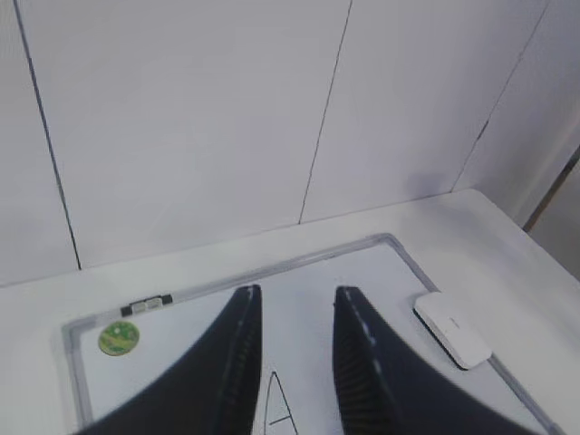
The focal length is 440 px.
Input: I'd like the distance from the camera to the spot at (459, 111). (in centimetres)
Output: 86.8 centimetres
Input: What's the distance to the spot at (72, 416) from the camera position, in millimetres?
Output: 563 millimetres
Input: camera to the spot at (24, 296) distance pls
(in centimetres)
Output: 67.7 centimetres
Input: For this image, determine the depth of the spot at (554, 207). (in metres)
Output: 1.180 metres
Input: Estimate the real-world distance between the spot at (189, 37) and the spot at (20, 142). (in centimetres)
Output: 23.8 centimetres
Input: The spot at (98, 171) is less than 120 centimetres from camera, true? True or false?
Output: true
